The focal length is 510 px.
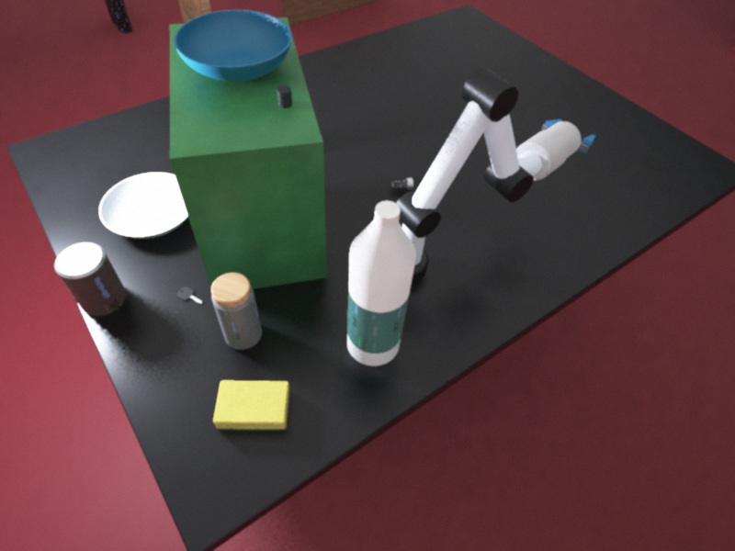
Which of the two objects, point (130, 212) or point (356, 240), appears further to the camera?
point (130, 212)

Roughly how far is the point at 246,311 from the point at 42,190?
60.3 centimetres

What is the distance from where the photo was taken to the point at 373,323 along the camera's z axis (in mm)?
732

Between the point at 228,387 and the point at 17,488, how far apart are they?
97.9cm

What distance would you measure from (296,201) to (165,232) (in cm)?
31.9

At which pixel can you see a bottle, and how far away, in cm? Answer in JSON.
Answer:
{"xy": [378, 286], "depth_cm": 66.2}

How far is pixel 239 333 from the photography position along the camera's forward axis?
0.793m

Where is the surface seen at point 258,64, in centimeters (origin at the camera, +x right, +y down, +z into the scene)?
(-15.6, -30.1, 72.9)

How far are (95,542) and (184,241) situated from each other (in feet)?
2.757

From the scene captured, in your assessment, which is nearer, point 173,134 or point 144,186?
point 173,134

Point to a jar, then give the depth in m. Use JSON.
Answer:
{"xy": [236, 310], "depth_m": 0.746}

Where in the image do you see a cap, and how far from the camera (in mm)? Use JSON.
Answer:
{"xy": [284, 96], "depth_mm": 730}

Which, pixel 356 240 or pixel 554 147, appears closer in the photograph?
pixel 356 240

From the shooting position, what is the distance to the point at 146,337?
0.843 m

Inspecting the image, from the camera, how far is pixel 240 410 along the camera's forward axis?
2.433ft

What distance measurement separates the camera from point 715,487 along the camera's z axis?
1.414 metres

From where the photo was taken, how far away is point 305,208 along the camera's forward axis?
0.790m

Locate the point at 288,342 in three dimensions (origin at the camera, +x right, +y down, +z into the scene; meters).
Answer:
(-0.131, 0.112, 0.849)

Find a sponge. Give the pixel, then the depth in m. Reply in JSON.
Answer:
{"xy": [252, 406], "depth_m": 0.746}

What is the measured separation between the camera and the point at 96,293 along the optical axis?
2.684 ft

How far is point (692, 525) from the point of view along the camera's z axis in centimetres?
134.8
